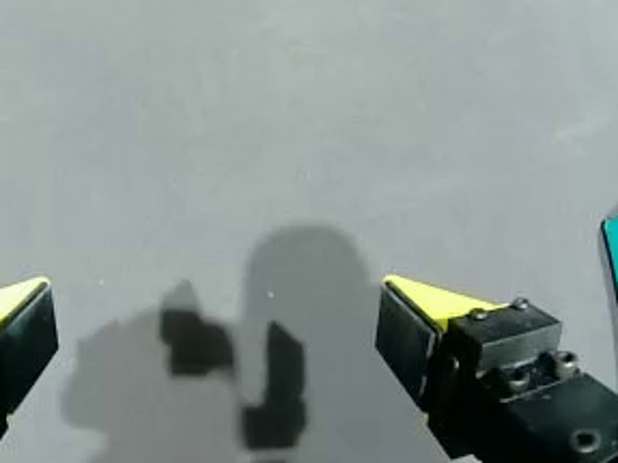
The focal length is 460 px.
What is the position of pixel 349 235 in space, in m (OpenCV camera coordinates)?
(0.025, 0.003, 0.278)

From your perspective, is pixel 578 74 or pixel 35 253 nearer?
pixel 35 253

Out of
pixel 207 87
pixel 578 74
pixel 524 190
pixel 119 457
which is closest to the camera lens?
pixel 119 457

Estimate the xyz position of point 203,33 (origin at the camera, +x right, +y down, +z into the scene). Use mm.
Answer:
(-71, -136, 288)

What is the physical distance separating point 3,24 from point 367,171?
29.2 centimetres

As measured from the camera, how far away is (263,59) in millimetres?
292

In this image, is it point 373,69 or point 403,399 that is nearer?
point 403,399

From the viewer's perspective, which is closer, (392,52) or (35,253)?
(35,253)

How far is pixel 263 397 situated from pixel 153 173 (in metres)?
0.150

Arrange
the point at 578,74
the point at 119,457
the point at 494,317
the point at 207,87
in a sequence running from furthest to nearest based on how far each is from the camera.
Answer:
the point at 578,74, the point at 207,87, the point at 119,457, the point at 494,317

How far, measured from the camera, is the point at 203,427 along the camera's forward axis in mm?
243

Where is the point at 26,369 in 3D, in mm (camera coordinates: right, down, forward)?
(-61, 35, 87)

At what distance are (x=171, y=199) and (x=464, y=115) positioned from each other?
209 mm

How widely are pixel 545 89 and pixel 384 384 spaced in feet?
0.839

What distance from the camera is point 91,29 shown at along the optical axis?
0.275 m

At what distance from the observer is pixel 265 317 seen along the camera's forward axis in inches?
10.29

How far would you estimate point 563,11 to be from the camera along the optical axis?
0.354m

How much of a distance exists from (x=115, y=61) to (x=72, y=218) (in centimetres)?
11.3

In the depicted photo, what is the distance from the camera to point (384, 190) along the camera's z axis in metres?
0.288

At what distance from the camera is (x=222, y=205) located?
269 mm

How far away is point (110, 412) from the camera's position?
23.5 centimetres

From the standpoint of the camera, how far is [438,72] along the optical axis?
0.313 metres

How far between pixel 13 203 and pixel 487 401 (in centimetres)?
28.0
